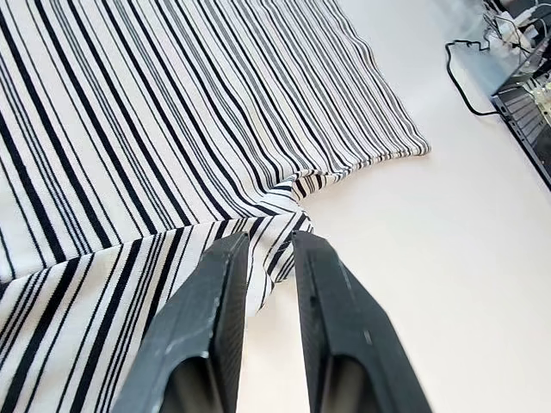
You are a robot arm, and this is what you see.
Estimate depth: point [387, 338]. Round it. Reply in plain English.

In this image, the depth of point [387, 338] is roughly 2 inches.

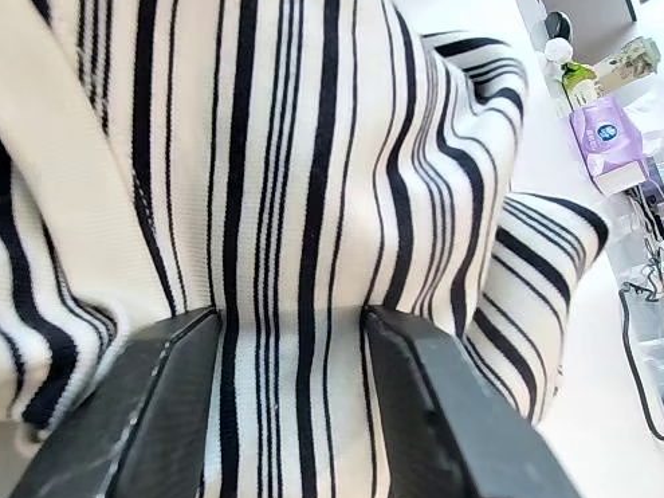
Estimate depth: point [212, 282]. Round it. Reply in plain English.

In this image, the depth of point [212, 282] is roughly 4 inches.

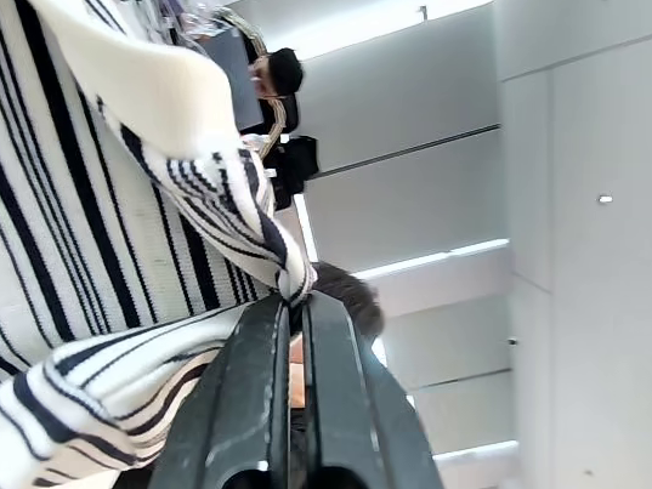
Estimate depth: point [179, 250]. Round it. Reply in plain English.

In this image, the depth of point [179, 250] is roughly 4 inches.

